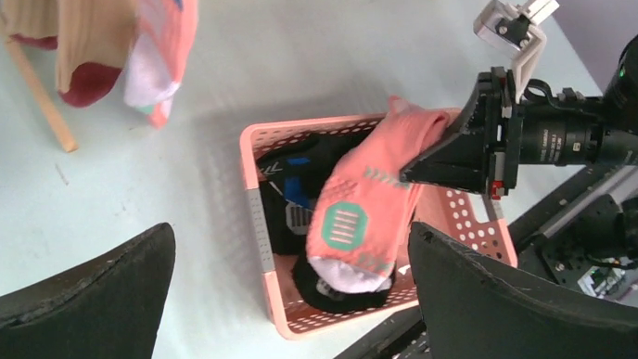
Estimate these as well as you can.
Input: As pictured, are the gripper fingers to the right or the left of the pink sock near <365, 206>?
(a) right
(b) left
Output: b
Input: If the fingertips moved straight toward the basket near <444, 210> and could travel 200 mm, would they reach it?
(a) No
(b) Yes
Output: a
